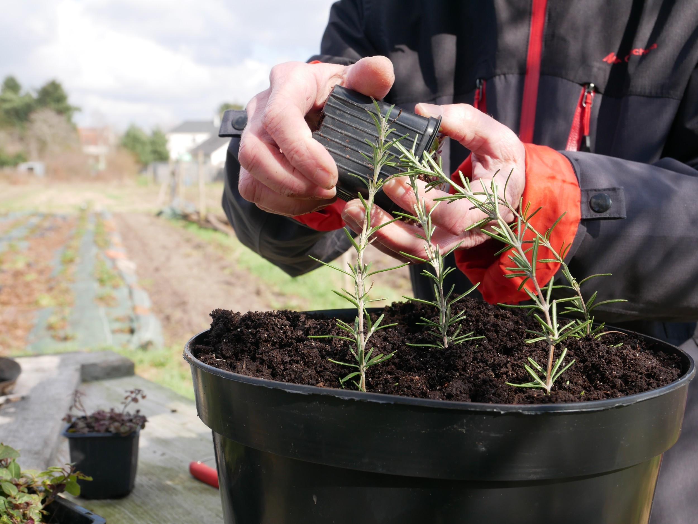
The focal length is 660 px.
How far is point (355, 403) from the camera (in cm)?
37.2
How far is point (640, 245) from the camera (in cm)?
56.8
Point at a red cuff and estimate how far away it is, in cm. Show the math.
Location: (553, 204)
Edges: (486, 300), (567, 159)
Size in the image = √((567 - 486)² + (300 - 159)²) = 163 px
Physical size ≈ 12.6 cm
Depth = focal length · physical size / size in the image = 660 · 12.6 / 163 = 51.0 cm
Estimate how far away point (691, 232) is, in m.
0.576
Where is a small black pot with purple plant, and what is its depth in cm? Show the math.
Location: (105, 446)
Edges: (104, 410), (107, 498)
Size in the image = √((107 - 104)² + (498 - 410)²) = 88 px
Physical size ≈ 9.6 cm
Depth = focal length · physical size / size in the image = 660 · 9.6 / 88 = 72.0 cm
